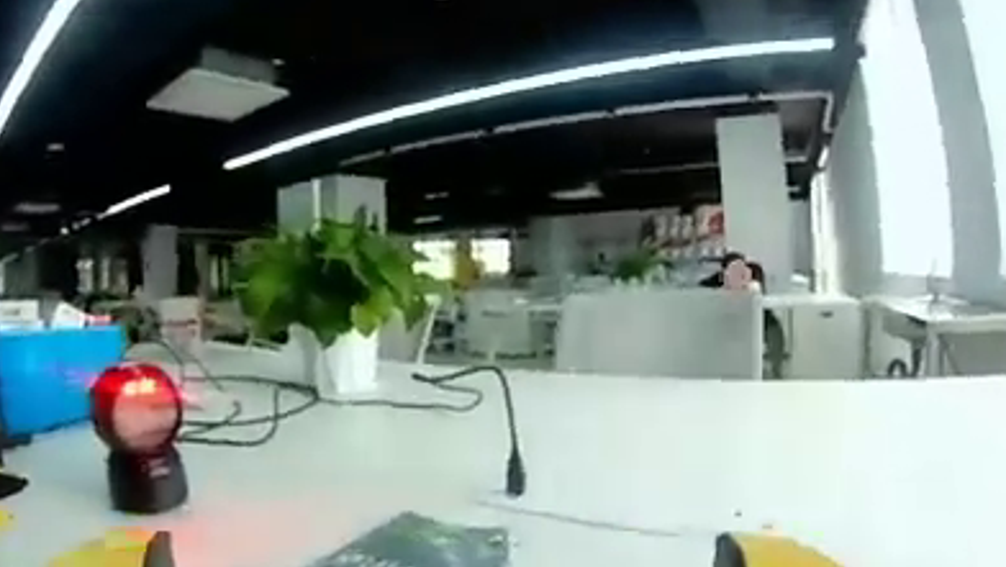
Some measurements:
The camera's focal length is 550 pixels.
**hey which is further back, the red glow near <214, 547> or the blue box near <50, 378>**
blue box

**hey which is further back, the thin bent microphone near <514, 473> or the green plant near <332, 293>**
green plant

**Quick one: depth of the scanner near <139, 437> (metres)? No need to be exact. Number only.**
0.41

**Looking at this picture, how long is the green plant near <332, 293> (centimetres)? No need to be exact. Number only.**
32

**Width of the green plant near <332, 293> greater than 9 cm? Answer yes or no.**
Yes

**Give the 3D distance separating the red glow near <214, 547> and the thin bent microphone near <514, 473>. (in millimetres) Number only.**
270

